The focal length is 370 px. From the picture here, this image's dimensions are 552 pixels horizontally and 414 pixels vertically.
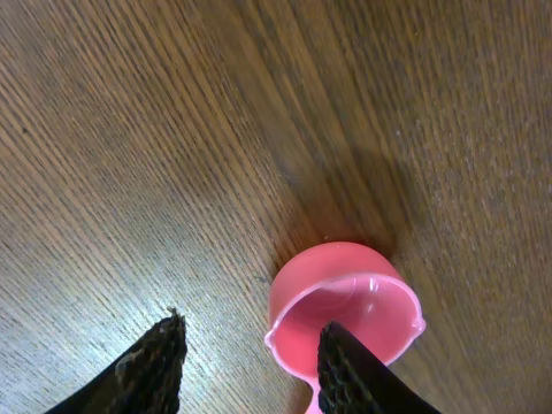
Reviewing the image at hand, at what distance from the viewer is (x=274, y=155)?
111mm

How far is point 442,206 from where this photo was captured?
0.127 meters

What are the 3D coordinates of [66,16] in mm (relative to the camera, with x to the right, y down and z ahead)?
(-51, -46, 87)

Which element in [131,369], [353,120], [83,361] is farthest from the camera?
[83,361]

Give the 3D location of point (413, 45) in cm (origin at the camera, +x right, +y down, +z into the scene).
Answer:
(3.7, -4.4, 10.3)

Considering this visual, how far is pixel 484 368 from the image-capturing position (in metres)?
0.168

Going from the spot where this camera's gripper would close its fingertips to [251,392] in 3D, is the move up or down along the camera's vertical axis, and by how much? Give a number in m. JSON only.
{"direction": "down", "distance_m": 0.043}

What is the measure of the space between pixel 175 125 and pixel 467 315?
0.133 meters

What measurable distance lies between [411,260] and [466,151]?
0.136ft

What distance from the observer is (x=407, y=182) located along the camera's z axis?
4.77 inches

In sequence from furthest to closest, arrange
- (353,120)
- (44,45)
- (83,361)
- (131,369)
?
1. (83,361)
2. (353,120)
3. (44,45)
4. (131,369)

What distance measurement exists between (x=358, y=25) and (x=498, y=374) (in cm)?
16.3

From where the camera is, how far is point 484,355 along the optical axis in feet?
0.539

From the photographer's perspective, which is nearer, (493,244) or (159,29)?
(159,29)

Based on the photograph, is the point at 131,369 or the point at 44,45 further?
the point at 44,45

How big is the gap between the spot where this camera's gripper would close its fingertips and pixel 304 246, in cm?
4.0

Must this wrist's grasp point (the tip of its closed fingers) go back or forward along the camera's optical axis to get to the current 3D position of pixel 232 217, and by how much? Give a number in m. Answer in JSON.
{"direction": "forward", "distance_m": 0.022}

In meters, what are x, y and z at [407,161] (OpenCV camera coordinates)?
(0.041, -0.014, 0.118)

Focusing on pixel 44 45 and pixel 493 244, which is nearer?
pixel 44 45

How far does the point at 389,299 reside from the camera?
12.1cm

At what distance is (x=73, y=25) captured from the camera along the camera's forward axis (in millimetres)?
88

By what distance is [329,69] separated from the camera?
0.102m

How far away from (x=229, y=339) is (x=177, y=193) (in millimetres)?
62

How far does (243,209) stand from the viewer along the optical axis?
116mm

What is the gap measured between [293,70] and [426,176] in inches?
2.16

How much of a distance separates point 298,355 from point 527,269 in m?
0.095

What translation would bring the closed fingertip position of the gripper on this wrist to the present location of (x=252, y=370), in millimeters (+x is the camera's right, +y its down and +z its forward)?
(-4, 31, 53)
